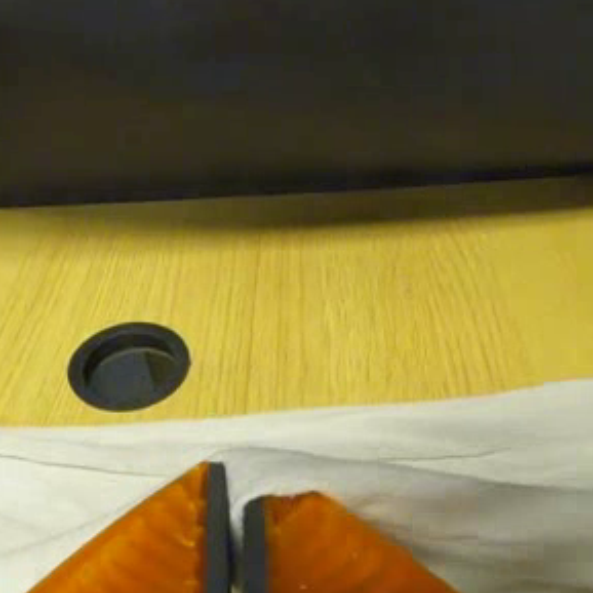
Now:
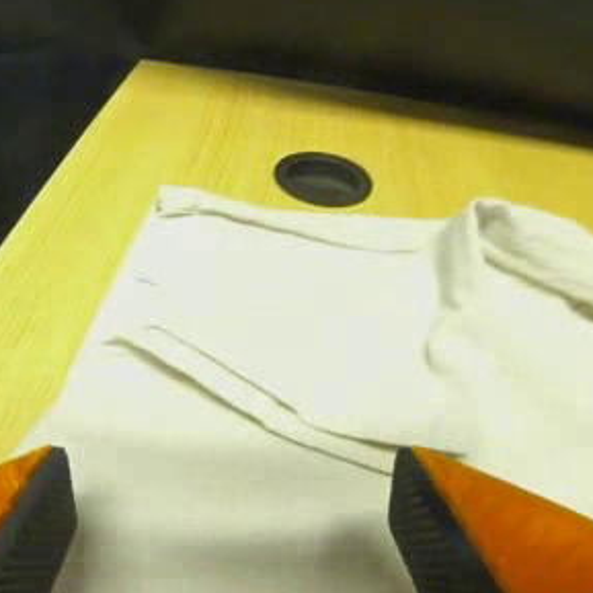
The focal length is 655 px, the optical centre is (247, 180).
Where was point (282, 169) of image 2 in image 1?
[81, 358]
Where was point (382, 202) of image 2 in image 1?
[198, 388]
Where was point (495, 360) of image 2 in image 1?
out of view
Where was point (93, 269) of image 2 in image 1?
out of view
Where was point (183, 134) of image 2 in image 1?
out of view
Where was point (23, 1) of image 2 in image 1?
out of view
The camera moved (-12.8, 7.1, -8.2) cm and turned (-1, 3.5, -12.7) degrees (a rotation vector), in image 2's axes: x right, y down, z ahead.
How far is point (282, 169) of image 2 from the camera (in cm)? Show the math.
Same point in image 1: (81, 358)
Lens distortion: too large to triangulate
Depth by eye ≈ 36.0 cm
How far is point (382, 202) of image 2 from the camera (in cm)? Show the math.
Same point in image 1: (198, 388)
Lens distortion: too large to triangulate
Depth by eye ≈ 34.5 cm
